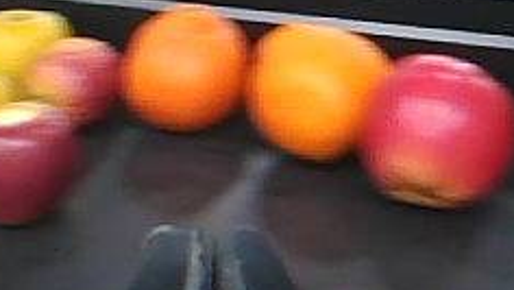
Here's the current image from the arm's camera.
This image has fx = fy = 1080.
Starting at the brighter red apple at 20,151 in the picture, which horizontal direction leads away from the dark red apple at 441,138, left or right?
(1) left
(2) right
1
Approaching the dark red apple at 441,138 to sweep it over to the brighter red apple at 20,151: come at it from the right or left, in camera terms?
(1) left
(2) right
2
